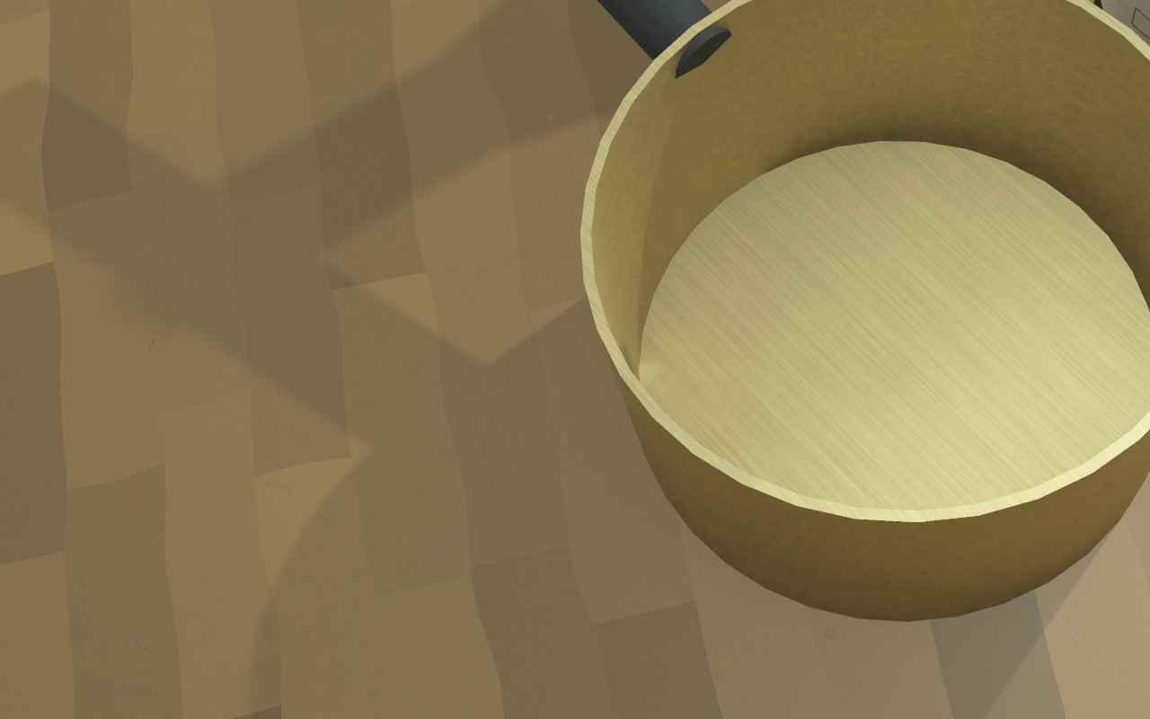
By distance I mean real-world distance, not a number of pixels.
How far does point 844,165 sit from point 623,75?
8.6 centimetres

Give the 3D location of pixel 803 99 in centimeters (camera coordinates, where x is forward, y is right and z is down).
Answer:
(55.2, 7.2, -8.2)

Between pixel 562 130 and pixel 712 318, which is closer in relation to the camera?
pixel 712 318

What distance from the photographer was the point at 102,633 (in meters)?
0.551

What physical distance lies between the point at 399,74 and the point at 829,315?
0.181m

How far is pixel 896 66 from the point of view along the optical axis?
541mm

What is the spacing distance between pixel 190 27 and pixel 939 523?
0.355 m

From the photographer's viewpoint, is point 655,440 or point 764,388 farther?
point 764,388

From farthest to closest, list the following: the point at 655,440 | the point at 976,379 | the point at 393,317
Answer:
1. the point at 393,317
2. the point at 976,379
3. the point at 655,440

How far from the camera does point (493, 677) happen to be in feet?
1.727

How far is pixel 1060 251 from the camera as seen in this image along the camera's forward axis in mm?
553

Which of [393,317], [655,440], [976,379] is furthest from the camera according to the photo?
[393,317]

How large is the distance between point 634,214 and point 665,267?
4.8 cm

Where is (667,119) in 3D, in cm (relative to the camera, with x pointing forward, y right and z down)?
(51.6, 2.7, -7.0)

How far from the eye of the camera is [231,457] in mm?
570

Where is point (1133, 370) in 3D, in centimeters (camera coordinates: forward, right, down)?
(53.3, 16.9, 0.3)

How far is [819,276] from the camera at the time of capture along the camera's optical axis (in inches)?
22.11

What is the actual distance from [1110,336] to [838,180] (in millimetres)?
100

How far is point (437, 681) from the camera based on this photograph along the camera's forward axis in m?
0.528

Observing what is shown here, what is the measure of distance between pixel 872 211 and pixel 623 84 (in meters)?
0.101

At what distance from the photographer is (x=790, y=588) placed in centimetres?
51.1

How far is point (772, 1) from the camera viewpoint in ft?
1.654

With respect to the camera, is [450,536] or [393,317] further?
[393,317]
